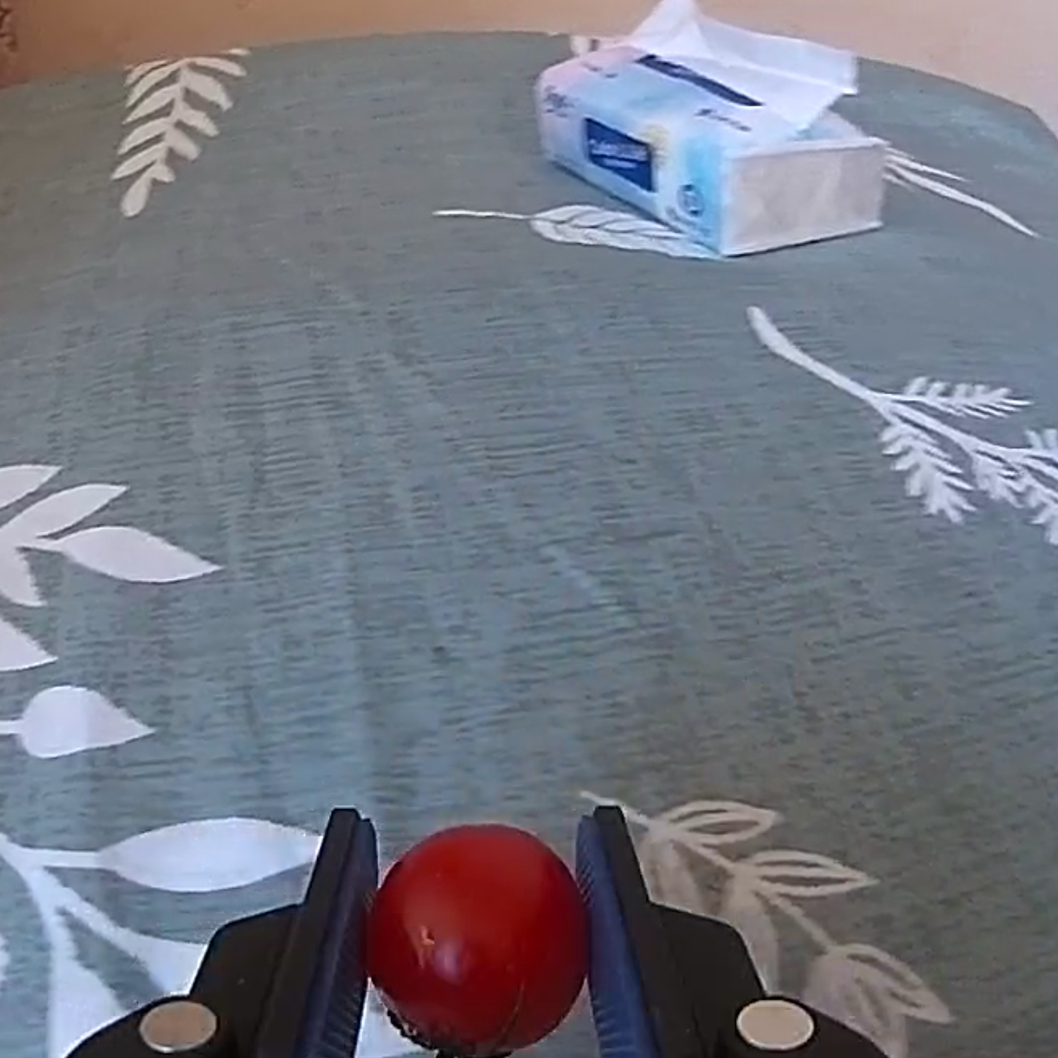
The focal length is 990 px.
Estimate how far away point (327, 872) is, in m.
0.106
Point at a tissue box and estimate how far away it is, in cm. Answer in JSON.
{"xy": [650, 129], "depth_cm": 34.1}
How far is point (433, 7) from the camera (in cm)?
97.8
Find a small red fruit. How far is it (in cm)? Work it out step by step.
Location: (481, 914)
Opposite edges: (380, 989), (576, 891)
Span in the image = sqrt((576 - 380)^2 + (989 - 891)^2) = 219 px
True span: about 2.5 cm
Depth = focal length * true span / span in the image = 990 * 2.5 / 219 = 11.3 cm
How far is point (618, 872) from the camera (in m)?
0.104
